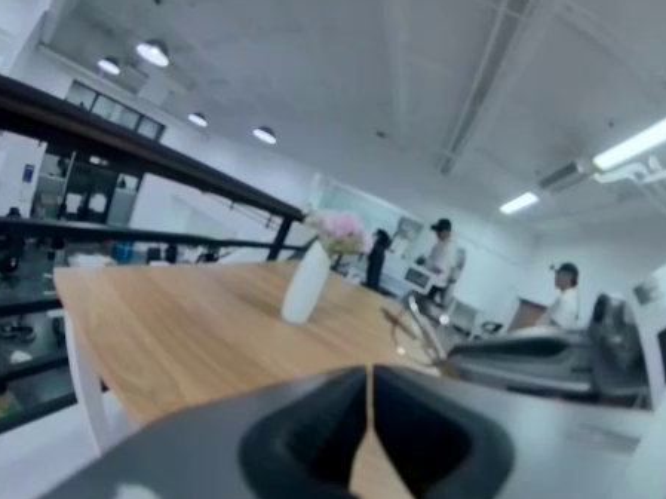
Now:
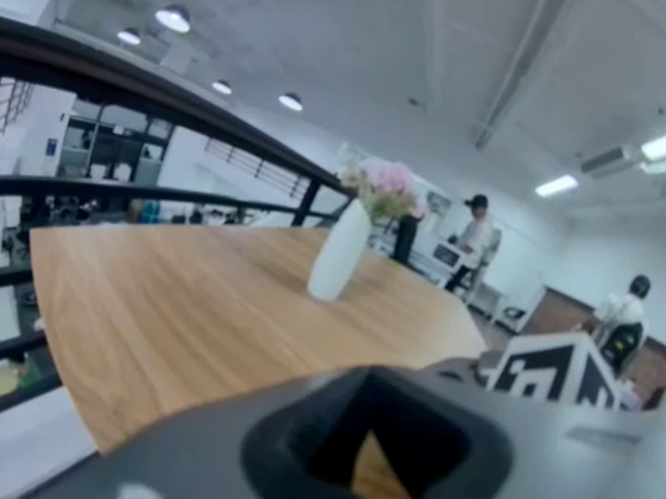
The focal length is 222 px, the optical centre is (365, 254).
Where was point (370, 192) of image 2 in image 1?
[326, 236]
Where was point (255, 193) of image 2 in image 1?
[231, 227]
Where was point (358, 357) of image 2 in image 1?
[322, 364]
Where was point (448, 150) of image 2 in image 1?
[416, 177]
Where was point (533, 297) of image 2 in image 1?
[508, 310]
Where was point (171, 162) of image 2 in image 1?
[145, 195]
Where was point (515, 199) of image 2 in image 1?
[482, 219]
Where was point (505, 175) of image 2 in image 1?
[470, 197]
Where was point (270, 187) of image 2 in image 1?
[246, 219]
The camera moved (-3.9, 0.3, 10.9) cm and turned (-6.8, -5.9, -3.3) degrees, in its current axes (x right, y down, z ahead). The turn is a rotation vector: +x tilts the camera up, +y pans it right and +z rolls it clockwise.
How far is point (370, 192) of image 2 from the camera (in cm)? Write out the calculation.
Same point in image 1: (326, 236)
Lens distortion: small
With the camera's turn undone = (326, 236) rotated by (6.8, 5.9, 3.3) degrees = (351, 208)
Shift in x = 351 - 370 = -19 px
Pixels from centre = 351 - 365 = -14 px
Depth = (focal length * move right - pixels from centre * move ahead) / shift = (222 * (-3.9) - (-14) * 10.9) / (-19) = (-865.8 - (-152.6)) / (-19) = -713.2 / (-19) = 37.5 cm
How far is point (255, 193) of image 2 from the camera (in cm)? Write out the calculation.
Same point in image 1: (231, 227)
Lens distortion: too large to triangulate
Estimated depth: about 513.2 cm
